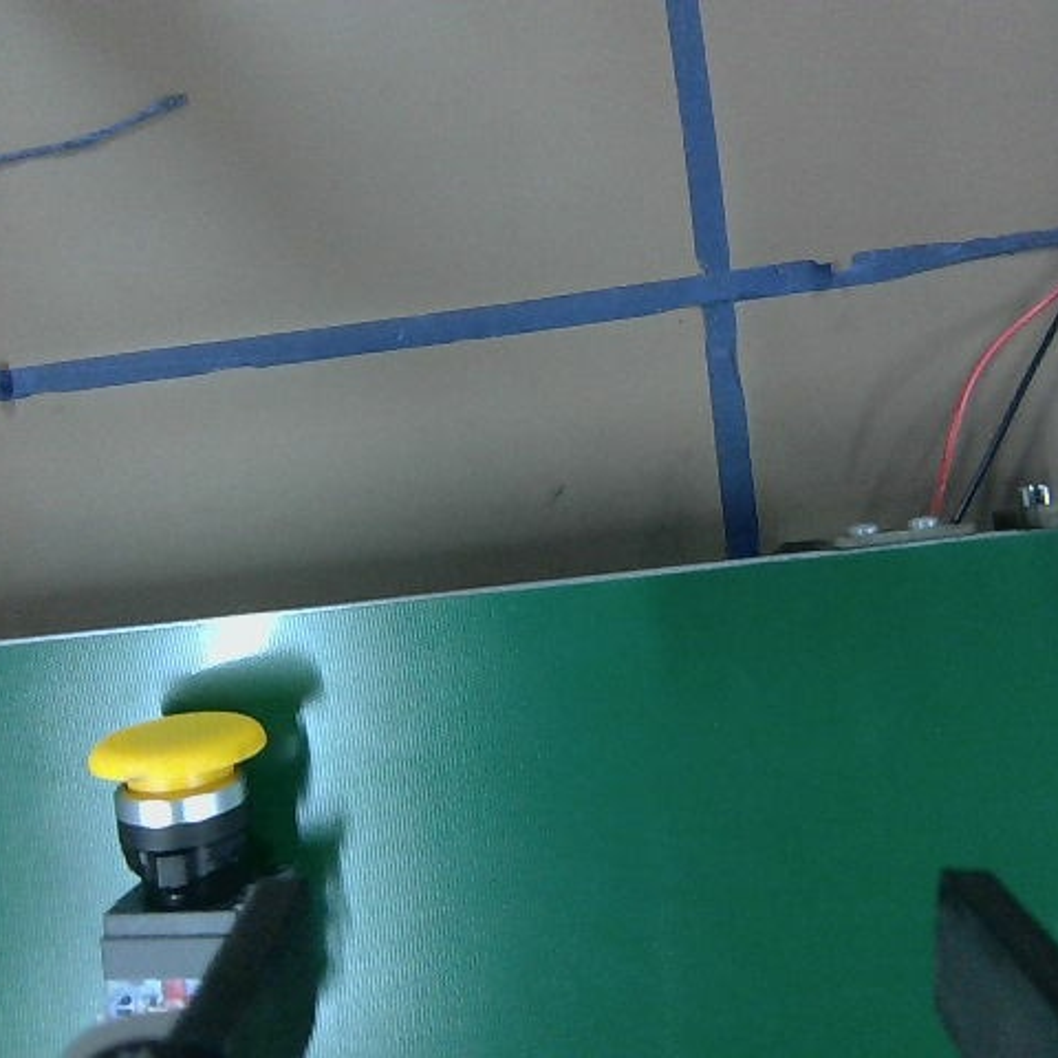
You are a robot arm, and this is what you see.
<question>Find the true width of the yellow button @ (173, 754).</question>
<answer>1.9 centimeters</answer>
